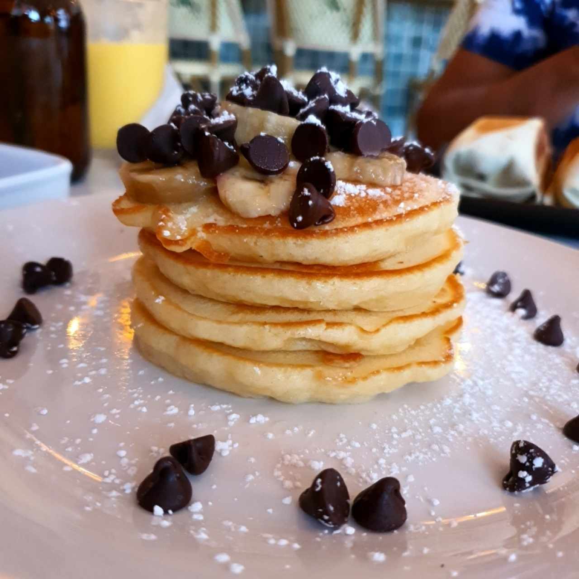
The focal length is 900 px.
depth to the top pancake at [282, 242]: 8.9 inches
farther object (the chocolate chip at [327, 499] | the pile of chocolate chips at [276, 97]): the pile of chocolate chips
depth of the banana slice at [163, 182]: 9.3 inches
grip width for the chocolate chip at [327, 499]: 0.4 inches
